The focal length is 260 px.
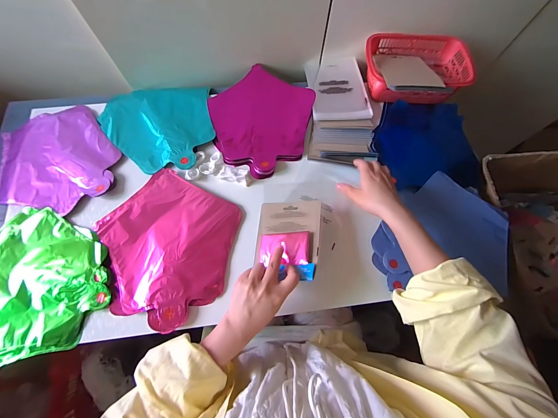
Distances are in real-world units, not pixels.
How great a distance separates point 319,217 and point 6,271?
55.6cm

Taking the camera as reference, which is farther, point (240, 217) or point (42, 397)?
point (42, 397)

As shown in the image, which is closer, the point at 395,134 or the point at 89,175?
the point at 89,175

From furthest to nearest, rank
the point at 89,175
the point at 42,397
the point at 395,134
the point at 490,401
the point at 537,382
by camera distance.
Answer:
the point at 42,397
the point at 395,134
the point at 89,175
the point at 537,382
the point at 490,401

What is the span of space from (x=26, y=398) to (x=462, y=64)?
4.901 feet

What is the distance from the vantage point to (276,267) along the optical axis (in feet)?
1.28

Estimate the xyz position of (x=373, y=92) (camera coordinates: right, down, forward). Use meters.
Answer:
(0.211, -0.260, 0.574)

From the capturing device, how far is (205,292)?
445 mm

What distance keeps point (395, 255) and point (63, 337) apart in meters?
0.57

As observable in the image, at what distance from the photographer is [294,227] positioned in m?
0.45

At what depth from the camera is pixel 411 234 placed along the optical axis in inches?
15.07

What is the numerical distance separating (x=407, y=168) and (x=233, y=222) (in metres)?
0.38

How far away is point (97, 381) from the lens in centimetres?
82.6

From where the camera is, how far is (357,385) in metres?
0.29

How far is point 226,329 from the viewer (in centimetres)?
36.9

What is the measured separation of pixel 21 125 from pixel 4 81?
0.52 meters

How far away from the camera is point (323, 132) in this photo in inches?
21.85

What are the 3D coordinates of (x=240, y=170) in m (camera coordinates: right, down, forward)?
(-0.077, -0.077, 0.522)

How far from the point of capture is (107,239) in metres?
0.47

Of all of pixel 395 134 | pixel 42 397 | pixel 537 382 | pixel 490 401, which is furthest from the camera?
pixel 42 397

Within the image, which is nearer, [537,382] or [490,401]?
[490,401]

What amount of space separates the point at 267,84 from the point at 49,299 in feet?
1.92

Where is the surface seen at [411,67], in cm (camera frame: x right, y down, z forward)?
(28.6, -30.5, 55.4)
